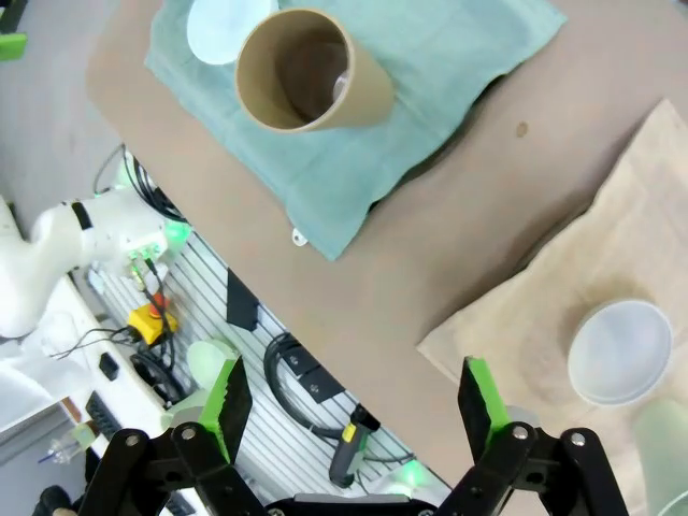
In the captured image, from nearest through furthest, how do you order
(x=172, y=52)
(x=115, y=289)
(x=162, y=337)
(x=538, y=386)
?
(x=538, y=386)
(x=172, y=52)
(x=162, y=337)
(x=115, y=289)

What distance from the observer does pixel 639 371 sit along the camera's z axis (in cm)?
31.1

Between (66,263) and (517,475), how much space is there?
65.4cm

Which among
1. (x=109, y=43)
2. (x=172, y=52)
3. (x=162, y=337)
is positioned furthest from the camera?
(x=162, y=337)

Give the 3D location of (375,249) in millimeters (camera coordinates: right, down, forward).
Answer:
(29, -18, 420)

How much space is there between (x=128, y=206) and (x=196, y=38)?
1.209 ft

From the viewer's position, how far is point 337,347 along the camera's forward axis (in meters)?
0.471

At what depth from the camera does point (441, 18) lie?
1.057 ft

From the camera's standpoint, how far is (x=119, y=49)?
0.475m

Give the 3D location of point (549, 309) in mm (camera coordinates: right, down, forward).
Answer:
(202, 43, 355)

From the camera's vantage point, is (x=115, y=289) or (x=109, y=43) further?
(x=115, y=289)

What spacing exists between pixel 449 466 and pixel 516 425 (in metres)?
0.441

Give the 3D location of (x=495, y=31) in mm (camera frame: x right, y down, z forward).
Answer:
(137, -220, 302)

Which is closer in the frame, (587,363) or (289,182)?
(587,363)

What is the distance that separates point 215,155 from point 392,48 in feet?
0.827

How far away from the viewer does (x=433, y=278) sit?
1.328 ft

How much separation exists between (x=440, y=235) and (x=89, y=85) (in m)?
0.623

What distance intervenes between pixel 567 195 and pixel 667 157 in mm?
115

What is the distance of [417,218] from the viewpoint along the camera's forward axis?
0.394m

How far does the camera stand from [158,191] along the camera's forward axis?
64.5 cm

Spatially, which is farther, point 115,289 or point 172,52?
point 115,289

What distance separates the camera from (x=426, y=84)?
34.6 cm

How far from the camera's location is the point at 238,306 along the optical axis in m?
0.677
